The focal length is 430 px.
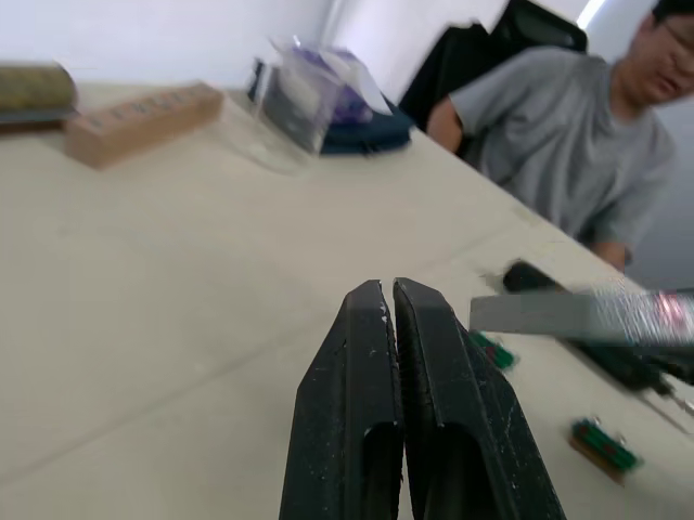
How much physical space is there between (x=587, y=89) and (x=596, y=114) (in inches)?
2.20

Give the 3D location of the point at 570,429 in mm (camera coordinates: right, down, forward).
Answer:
(171, 131, 324)

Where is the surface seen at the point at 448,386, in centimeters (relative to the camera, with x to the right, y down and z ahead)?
(1.4, 1.8, 6.1)

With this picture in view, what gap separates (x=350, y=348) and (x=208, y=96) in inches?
20.20

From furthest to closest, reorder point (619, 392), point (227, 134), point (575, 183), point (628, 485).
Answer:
1. point (575, 183)
2. point (227, 134)
3. point (619, 392)
4. point (628, 485)

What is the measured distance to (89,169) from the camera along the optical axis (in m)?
0.373

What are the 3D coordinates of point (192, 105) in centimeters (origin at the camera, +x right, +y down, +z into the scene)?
(-17.9, -17.7, 48.9)

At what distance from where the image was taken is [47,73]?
398 millimetres

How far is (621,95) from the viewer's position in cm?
85.8

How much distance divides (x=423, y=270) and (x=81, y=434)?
319mm

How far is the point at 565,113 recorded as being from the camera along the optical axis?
0.892 metres

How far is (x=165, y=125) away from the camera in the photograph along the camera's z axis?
0.457 metres

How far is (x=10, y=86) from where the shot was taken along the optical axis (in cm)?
37.6

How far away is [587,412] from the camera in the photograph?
347mm

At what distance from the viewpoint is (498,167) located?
0.986m

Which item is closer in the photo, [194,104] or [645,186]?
[194,104]

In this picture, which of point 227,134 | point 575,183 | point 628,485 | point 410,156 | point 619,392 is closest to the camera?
point 628,485

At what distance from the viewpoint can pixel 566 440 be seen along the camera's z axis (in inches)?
12.36

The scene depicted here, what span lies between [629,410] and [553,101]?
0.730 meters

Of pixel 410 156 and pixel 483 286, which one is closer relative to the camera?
pixel 483 286

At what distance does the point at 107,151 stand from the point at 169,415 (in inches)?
10.63

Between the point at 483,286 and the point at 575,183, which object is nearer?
the point at 483,286

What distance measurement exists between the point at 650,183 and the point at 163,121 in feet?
3.086
